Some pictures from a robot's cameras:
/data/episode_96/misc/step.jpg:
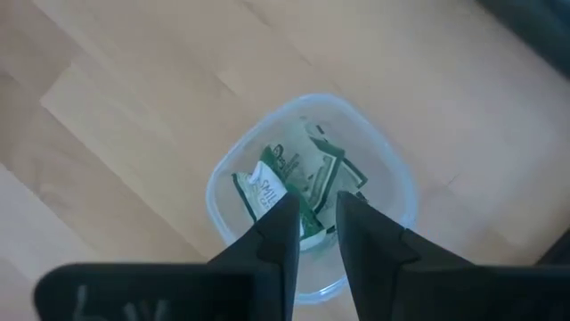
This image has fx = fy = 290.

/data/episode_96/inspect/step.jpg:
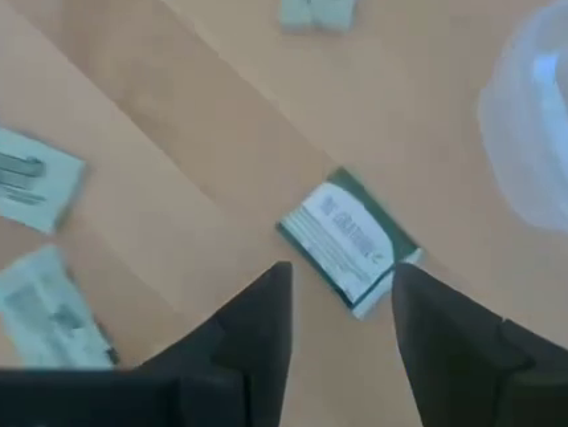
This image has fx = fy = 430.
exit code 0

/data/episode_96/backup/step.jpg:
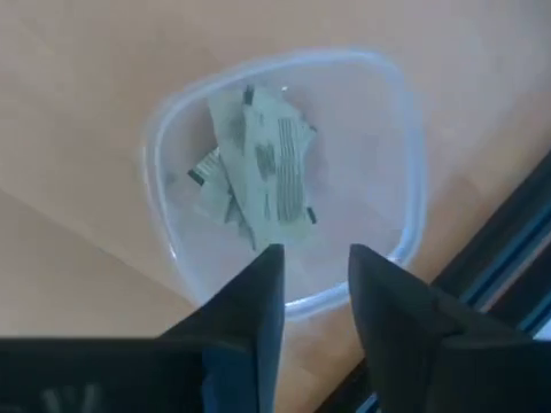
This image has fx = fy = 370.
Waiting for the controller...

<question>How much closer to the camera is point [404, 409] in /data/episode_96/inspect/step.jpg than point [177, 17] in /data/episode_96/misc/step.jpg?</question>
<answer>2.5 centimetres</answer>
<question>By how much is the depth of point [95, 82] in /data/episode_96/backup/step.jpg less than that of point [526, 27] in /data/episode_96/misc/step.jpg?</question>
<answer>3.6 centimetres</answer>
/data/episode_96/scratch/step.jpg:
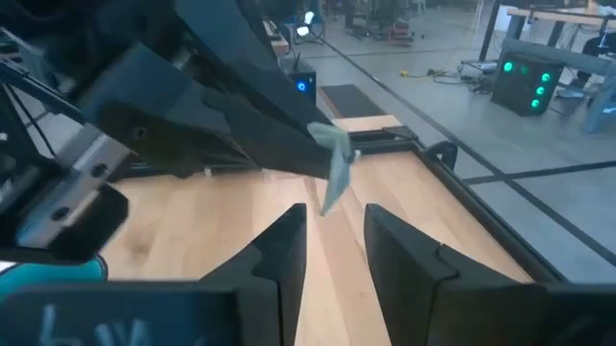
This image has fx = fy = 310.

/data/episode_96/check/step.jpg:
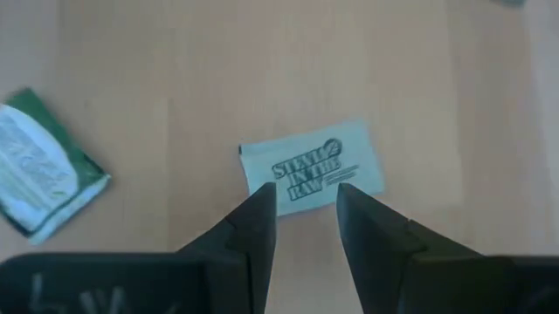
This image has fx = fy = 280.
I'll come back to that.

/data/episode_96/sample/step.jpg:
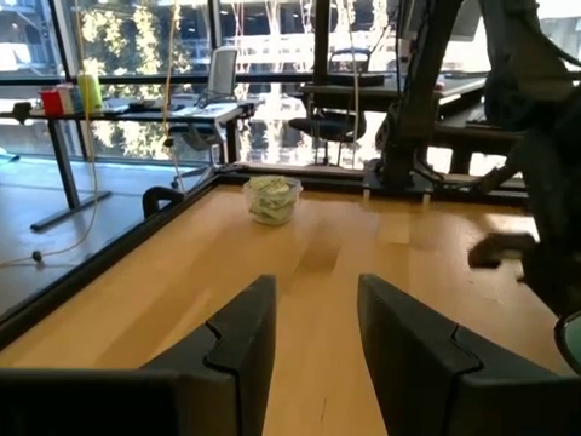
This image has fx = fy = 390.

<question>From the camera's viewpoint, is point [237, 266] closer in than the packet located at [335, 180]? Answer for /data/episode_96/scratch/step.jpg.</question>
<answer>yes</answer>
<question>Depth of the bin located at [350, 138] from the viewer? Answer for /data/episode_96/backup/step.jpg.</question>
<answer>17.0 centimetres</answer>
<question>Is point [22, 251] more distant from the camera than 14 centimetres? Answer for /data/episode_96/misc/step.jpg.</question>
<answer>yes</answer>
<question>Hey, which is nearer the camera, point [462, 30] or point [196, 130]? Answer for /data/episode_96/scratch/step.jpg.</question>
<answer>point [196, 130]</answer>
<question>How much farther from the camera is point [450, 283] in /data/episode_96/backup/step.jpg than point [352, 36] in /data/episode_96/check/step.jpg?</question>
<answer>7.3 centimetres</answer>
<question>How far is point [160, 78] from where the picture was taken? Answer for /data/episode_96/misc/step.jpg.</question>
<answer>18.3 centimetres</answer>
